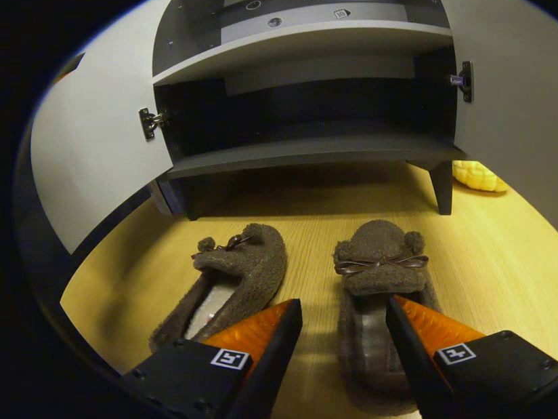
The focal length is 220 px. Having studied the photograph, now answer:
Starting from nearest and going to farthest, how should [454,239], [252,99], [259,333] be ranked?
[259,333] → [454,239] → [252,99]

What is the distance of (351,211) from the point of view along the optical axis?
324mm

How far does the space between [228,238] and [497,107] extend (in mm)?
400

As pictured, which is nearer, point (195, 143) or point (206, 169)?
point (206, 169)

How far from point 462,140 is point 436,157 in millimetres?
42

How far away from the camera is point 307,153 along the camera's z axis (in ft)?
0.835

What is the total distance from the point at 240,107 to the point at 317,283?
497mm

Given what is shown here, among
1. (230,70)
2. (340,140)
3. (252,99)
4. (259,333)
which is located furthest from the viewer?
(252,99)

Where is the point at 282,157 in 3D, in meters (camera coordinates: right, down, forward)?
(0.002, -0.073, 0.265)

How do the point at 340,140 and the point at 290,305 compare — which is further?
the point at 340,140

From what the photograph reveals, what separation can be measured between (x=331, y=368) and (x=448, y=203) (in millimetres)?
284

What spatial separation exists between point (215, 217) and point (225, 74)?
1.208 ft

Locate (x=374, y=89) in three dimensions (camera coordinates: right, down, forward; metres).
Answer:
(0.190, -0.305, 0.376)

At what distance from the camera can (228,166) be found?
0.296 meters

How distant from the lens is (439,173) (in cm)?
22.9

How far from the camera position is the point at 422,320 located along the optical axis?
3.37 inches

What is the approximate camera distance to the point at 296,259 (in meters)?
0.271

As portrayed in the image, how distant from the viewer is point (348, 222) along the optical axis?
0.304 m

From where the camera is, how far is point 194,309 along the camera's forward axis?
0.649 ft

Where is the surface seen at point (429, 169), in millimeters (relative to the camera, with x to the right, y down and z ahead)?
(201, -64, 237)

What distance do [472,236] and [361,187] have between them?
22.1 centimetres

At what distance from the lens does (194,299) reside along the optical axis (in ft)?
0.654

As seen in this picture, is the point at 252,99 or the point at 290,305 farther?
the point at 252,99
